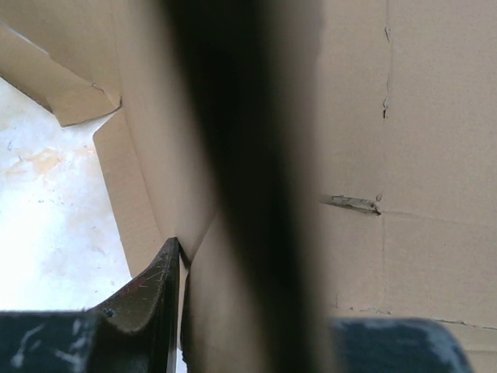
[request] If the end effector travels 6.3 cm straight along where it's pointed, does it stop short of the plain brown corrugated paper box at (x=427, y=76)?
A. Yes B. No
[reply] A.
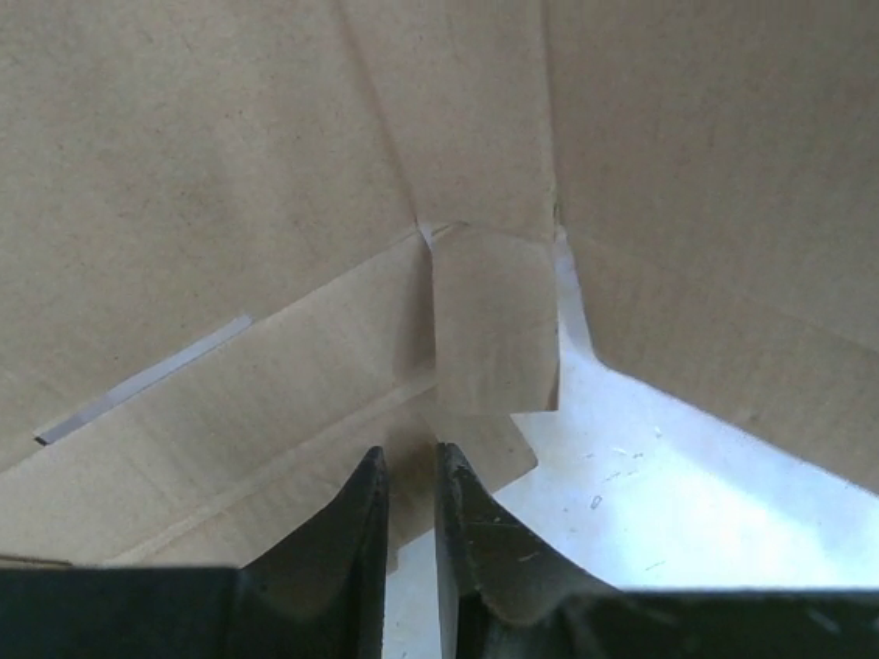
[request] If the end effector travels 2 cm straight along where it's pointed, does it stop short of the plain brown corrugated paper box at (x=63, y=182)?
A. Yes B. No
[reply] B.
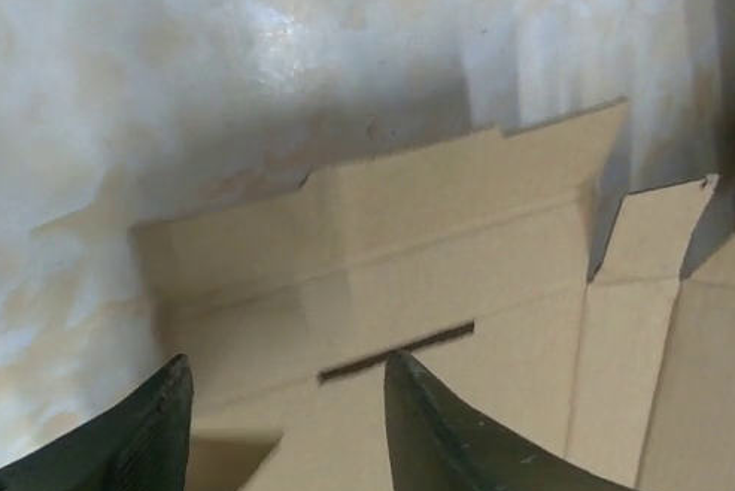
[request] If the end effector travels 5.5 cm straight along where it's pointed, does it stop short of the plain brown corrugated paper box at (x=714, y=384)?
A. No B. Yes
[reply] A.
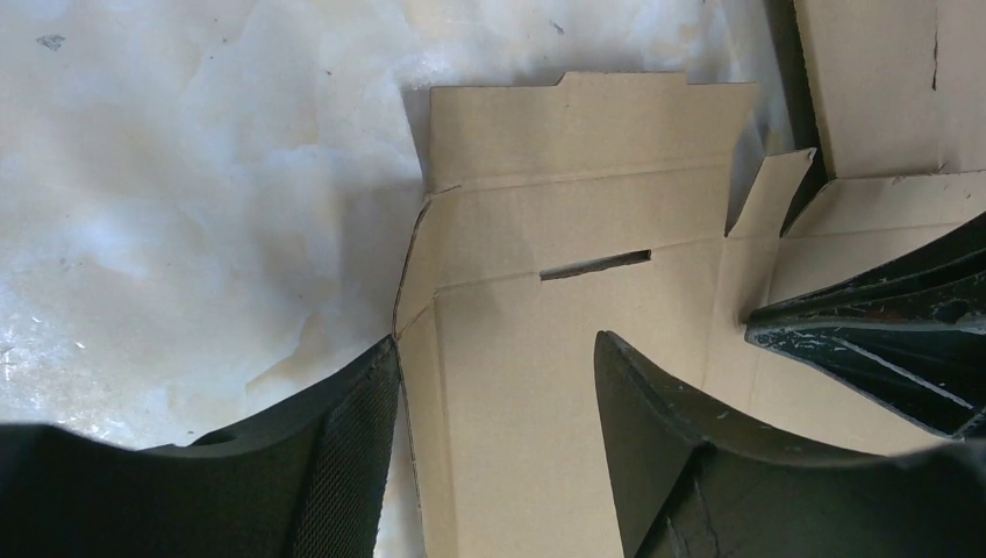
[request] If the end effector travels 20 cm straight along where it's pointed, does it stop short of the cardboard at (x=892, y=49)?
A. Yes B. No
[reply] B.
